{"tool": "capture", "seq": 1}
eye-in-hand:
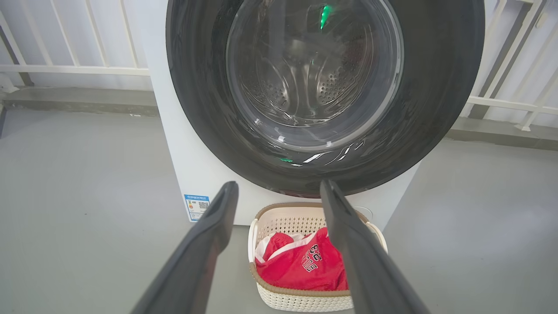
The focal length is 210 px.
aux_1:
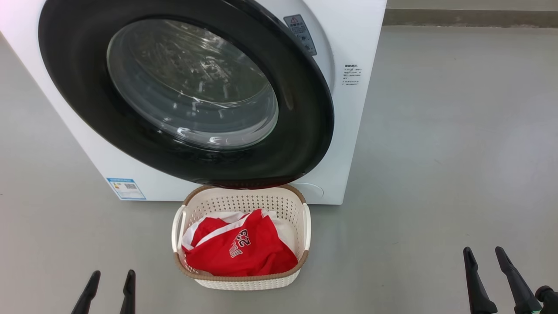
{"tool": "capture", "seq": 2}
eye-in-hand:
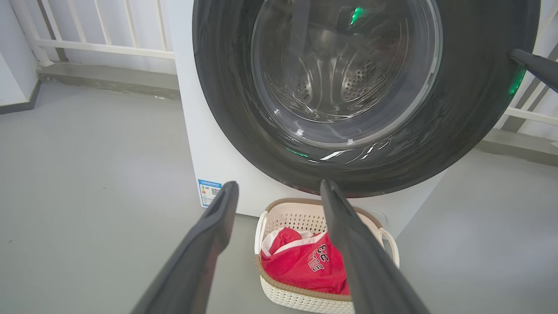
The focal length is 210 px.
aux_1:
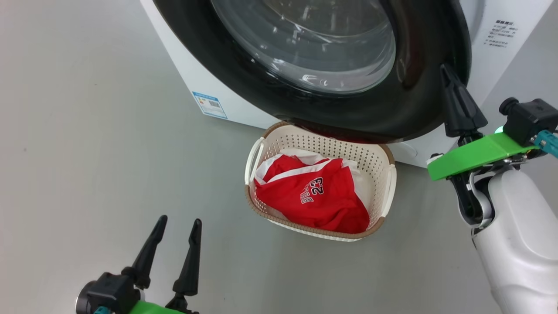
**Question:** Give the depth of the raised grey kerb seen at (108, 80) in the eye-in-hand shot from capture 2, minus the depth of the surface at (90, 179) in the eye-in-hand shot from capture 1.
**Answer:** 0.414 m.

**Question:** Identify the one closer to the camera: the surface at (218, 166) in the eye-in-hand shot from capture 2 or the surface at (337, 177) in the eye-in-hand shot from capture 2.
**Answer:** The surface at (337, 177) in the eye-in-hand shot from capture 2.

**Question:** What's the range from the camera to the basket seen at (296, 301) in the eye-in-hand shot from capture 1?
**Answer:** Approximately 0.391 m.

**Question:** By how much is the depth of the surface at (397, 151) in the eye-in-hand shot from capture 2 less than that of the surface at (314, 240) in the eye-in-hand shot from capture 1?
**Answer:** 0.091 m.

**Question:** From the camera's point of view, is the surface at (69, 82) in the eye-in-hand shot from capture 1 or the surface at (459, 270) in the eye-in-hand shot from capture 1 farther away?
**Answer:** The surface at (69, 82) in the eye-in-hand shot from capture 1.

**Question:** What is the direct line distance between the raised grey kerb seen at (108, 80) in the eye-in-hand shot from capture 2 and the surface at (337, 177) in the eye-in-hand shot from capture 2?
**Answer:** Approximately 1.423 m.

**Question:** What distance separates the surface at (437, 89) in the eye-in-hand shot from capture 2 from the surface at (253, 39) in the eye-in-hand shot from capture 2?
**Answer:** Approximately 0.327 m.

